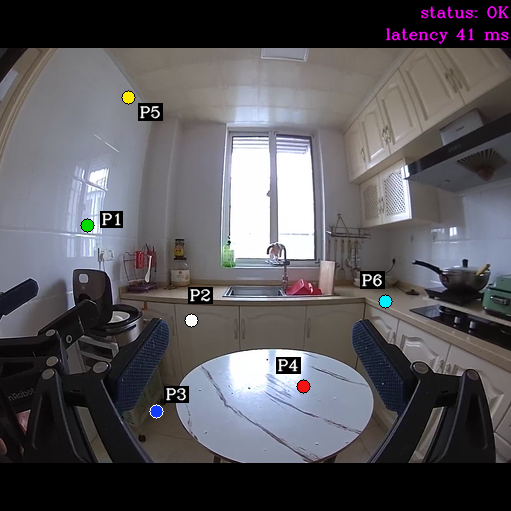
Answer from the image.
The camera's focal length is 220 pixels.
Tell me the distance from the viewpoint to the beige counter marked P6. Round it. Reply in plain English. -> Maybe 115 cm.
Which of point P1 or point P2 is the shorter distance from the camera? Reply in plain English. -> Closer: point P1
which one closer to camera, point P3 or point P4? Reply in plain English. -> Pretty sure it's point P4.
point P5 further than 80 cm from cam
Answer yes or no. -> yes
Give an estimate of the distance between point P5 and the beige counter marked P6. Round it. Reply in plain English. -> Roughly 235 cm.
